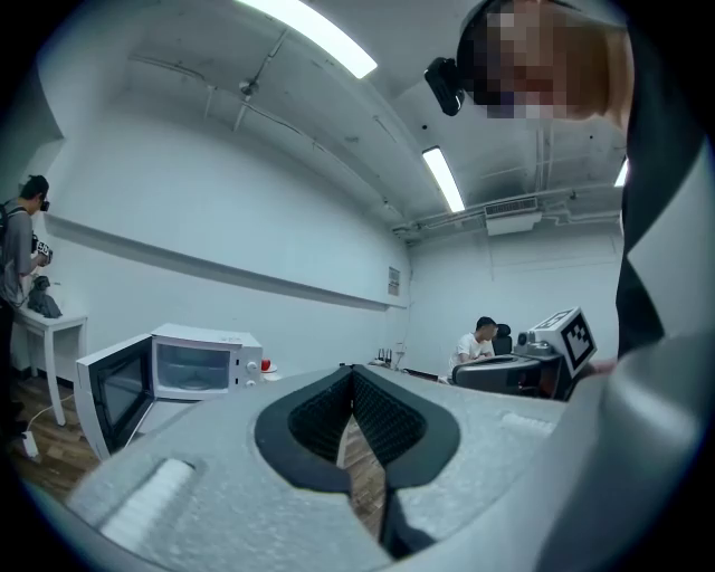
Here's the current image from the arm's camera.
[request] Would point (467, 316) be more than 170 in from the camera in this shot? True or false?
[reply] False.
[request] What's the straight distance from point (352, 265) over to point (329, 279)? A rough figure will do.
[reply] 51 cm.
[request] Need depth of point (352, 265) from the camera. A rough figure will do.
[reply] 259 cm.
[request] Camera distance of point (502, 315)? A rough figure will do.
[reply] 248 cm.
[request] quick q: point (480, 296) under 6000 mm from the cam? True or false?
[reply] True.
